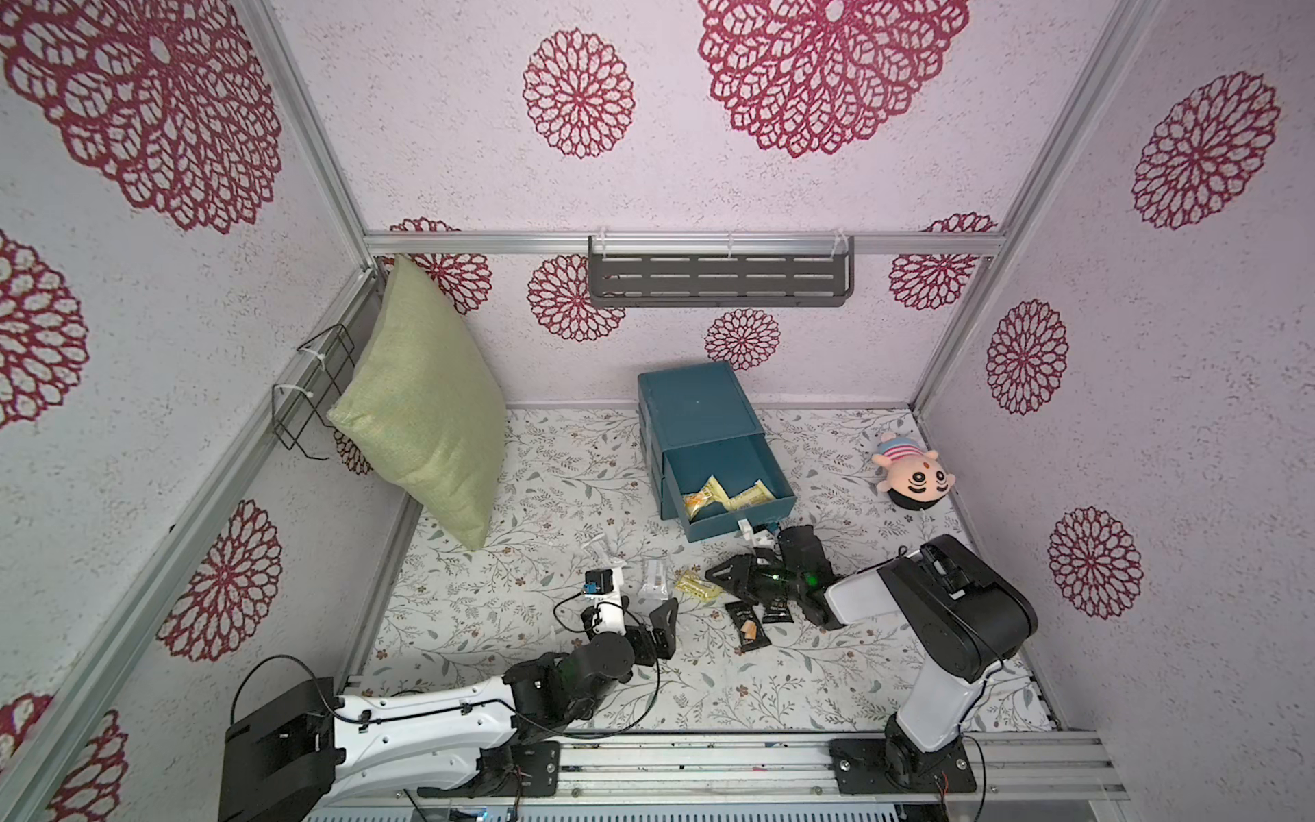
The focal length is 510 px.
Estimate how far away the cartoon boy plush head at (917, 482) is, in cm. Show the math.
Edges: (898, 506), (936, 459)
Actual size ≈ 11.9 cm
Apparent size = √((936 − 898)² + (506 − 459)²) = 60 px
Distance = focal length × actual size ÷ apparent size = 510 × 11.9 ÷ 60 = 101.2 cm
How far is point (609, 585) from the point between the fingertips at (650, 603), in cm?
12.5
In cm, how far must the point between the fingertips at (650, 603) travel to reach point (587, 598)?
13.8
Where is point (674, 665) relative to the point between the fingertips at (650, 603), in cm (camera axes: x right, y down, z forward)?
4.0, 12.1, 5.9
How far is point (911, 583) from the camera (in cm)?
52.8
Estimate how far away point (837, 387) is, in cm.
126.9
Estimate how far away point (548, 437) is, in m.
1.19
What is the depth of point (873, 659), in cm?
86.4
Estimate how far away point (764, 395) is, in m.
1.28
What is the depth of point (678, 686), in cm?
83.7
